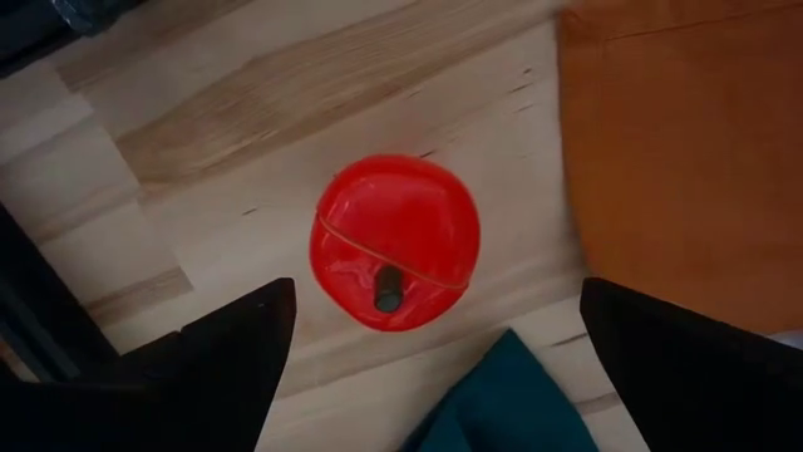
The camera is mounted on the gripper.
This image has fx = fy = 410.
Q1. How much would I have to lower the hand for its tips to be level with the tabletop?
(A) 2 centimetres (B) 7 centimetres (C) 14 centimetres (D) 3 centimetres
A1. (B) 7 centimetres

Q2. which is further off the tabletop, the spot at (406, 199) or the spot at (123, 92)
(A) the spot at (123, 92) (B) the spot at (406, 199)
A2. (B) the spot at (406, 199)

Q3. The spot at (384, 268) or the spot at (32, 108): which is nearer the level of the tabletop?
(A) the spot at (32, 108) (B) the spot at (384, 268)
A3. (A) the spot at (32, 108)

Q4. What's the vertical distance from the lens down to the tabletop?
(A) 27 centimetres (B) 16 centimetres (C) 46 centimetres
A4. (B) 16 centimetres

